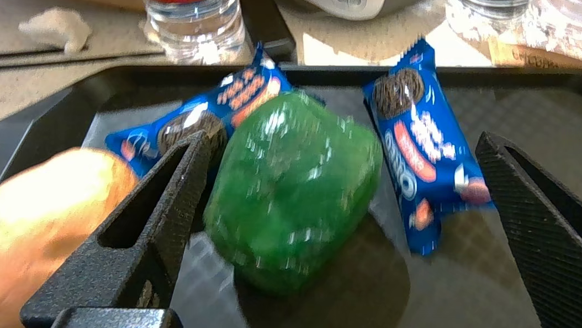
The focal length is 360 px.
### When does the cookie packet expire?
Can't tell from the photo.

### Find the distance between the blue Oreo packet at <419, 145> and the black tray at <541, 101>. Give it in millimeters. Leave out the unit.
133

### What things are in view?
A shiny green pepper-like object, two blue Oreo packets, a rounded orange object, a dark tray, black gripper fingers, and some clear containers and other partly seen items behind the tray.

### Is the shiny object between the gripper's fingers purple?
No, the shiny object between the fingers is green.

